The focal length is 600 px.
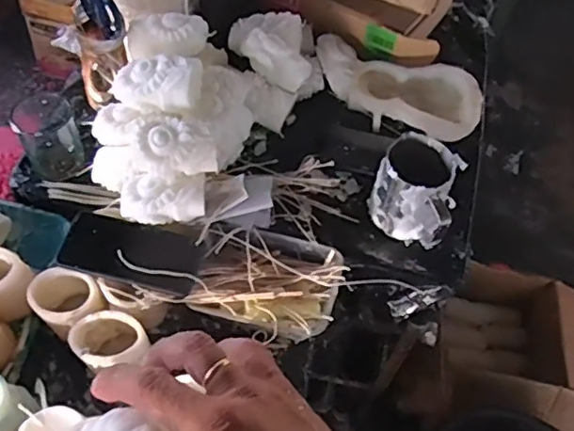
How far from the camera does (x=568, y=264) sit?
1.518 m

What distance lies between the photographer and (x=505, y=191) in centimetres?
165.5

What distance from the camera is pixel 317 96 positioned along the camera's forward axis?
879 mm

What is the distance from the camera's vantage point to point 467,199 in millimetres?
768

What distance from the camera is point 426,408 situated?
1203 millimetres

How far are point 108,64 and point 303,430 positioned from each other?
2.103 feet

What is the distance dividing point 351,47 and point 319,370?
0.600m

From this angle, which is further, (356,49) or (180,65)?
(356,49)

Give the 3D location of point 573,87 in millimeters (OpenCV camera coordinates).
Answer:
(843, -375, 1758)

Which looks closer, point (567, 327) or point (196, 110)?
point (196, 110)

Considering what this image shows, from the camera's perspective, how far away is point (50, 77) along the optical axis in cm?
178.7

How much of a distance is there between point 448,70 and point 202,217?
0.413 m

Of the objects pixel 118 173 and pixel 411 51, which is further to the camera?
pixel 411 51

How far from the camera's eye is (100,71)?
2.580 ft

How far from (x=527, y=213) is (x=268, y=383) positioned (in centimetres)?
145.1

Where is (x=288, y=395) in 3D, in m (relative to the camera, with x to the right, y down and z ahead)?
(0.001, 0.095, 0.314)

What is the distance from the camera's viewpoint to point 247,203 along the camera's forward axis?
0.707 meters

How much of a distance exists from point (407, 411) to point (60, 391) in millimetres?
767

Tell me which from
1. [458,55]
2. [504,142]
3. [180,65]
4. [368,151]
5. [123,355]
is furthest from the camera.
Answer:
[504,142]

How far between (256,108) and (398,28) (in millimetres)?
240

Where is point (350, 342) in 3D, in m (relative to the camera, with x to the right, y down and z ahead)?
(0.122, 0.243, 1.147)

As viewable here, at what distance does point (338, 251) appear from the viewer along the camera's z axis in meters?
0.713

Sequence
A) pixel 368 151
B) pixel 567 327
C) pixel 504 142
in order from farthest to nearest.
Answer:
pixel 504 142
pixel 567 327
pixel 368 151
